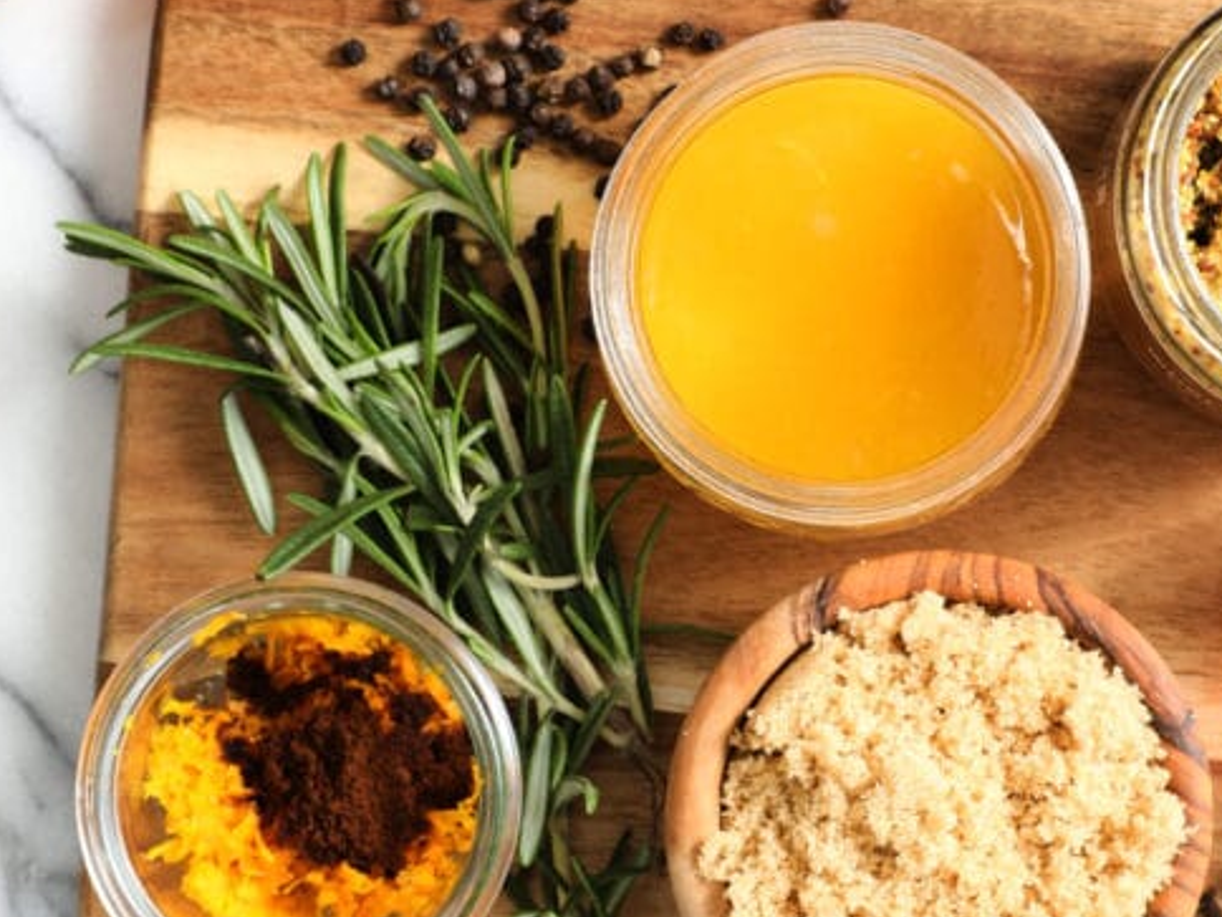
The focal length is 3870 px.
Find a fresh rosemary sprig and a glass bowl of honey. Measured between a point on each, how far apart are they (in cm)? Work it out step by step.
Fresh rosemary sprig: at (438, 478), depth ≈ 59.1 cm
Glass bowl of honey: at (842, 276), depth ≈ 58.7 cm
Difference across the image ≈ 6.9 cm
Depth difference = 59.1 - 58.7 = 0.4 cm
Total distance = sqrt(difference across the image^2 + depth difference^2) = sqrt(6.9^2 + 0.4^2) = 6.9 cm
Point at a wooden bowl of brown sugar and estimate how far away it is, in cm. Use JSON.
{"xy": [940, 819], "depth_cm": 56.3}
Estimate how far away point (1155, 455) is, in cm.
61.0
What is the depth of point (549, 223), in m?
0.604
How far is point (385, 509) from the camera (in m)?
0.588
